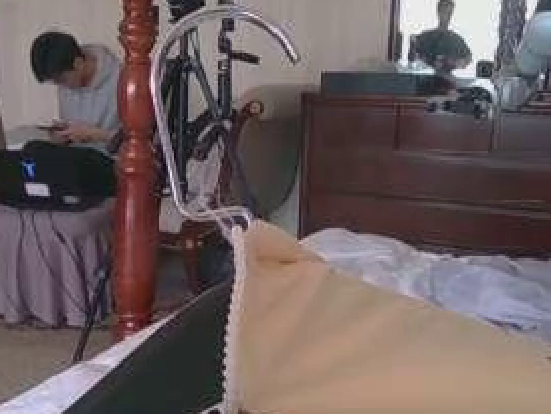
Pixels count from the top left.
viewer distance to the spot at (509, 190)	310cm
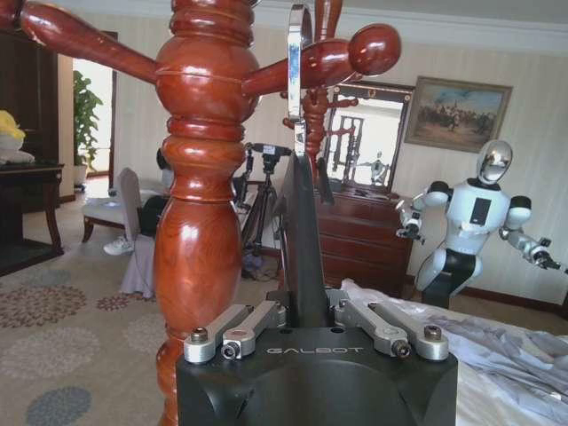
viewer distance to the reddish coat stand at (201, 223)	30cm
